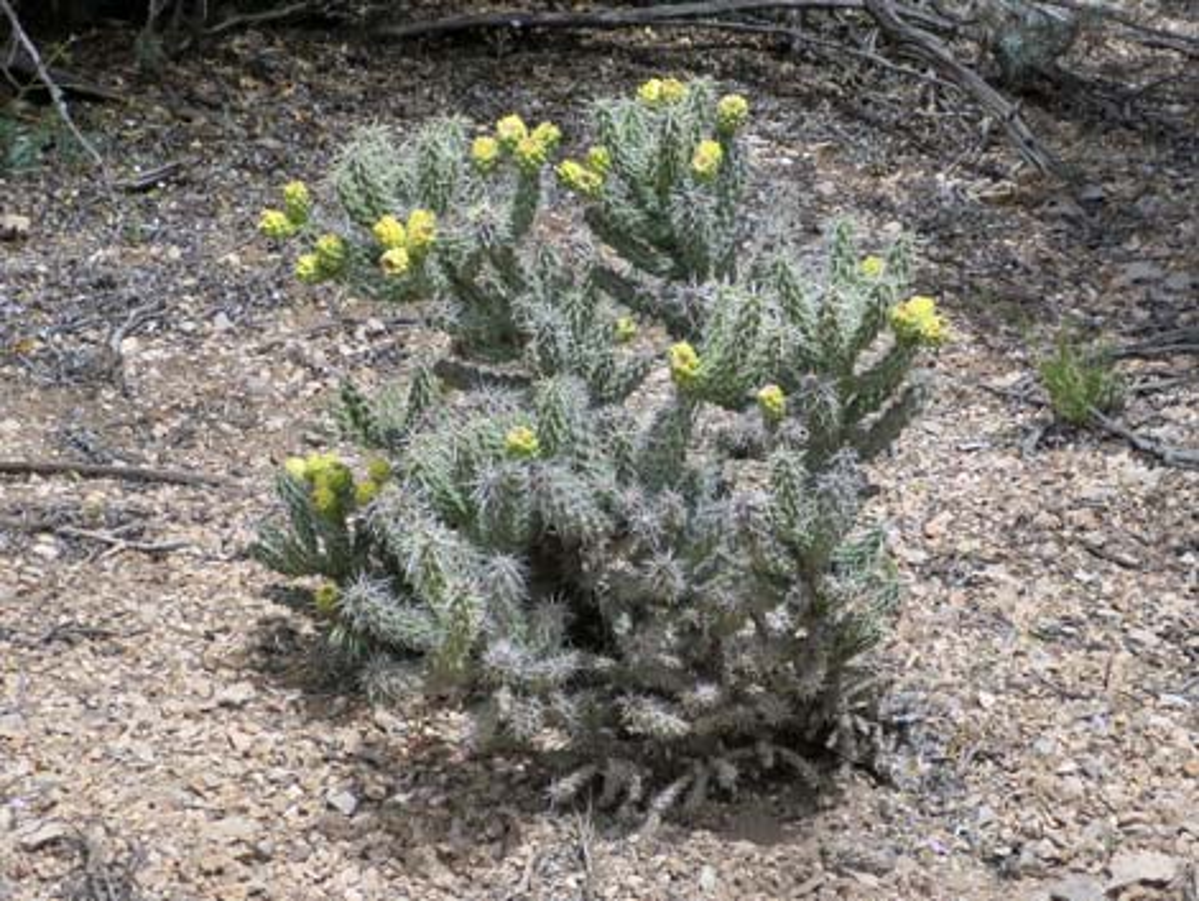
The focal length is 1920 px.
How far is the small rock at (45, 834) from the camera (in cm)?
342.8
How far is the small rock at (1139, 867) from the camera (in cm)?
344.5
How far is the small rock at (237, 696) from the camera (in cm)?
383.8
